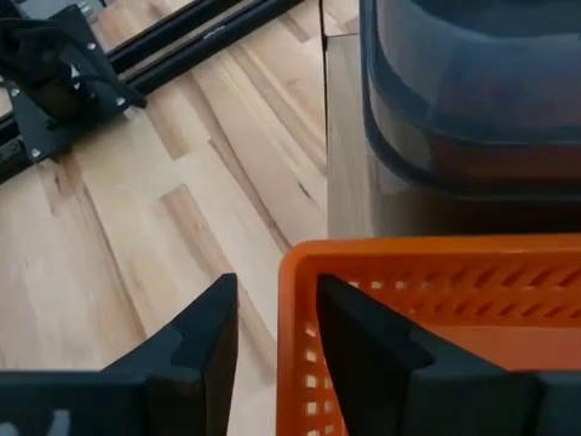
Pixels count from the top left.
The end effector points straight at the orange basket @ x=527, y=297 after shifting 8.1 cm to the right and 1.2 cm down.
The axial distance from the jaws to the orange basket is 1.4 cm.
